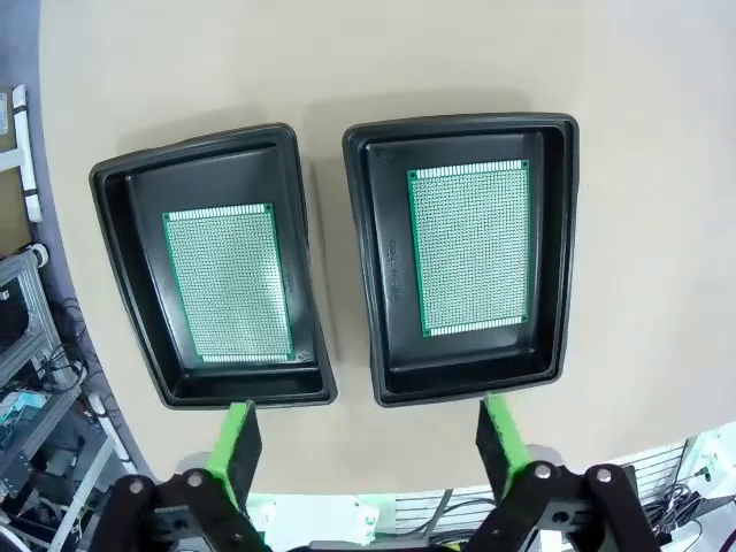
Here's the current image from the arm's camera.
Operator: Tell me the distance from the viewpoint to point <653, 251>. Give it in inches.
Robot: Around 10.8 in
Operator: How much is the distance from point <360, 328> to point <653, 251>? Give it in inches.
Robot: Around 9.4 in
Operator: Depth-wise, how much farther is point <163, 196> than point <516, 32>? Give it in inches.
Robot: Around 1.5 in
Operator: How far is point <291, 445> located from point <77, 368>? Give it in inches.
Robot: Around 56.0 in
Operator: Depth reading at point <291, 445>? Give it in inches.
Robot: Around 13.6 in
